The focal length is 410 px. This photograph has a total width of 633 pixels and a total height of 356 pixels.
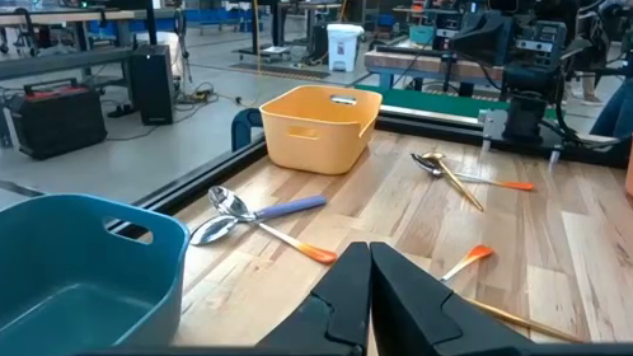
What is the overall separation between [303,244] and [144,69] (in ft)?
11.298

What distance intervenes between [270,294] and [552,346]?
0.324 meters

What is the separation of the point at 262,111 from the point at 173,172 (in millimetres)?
2218

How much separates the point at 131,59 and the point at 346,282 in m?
3.761

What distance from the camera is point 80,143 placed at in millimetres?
2913

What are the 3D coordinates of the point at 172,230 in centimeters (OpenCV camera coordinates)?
(-10.1, 3.7, 29.1)

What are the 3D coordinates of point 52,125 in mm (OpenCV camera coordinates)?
(-1709, -340, 2733)

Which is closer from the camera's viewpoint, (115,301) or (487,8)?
(115,301)

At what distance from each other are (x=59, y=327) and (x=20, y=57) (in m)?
3.401

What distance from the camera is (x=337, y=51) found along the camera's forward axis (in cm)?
524.6

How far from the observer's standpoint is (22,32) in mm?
3137

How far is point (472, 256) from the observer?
396mm

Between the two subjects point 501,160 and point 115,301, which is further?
point 501,160

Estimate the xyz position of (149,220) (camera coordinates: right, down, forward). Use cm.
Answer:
(-12.0, 3.1, 29.9)

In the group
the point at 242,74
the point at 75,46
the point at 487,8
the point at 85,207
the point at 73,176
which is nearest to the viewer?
the point at 85,207

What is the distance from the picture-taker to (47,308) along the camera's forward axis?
31.0 centimetres

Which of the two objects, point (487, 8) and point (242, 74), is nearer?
point (487, 8)

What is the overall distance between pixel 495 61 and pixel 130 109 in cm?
371.9

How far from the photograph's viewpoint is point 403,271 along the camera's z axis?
0.084m

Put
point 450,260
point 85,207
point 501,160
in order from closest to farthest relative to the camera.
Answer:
point 85,207 → point 450,260 → point 501,160

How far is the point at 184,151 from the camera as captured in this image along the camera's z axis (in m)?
2.952

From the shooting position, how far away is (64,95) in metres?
2.751

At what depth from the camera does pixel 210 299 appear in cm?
33.5
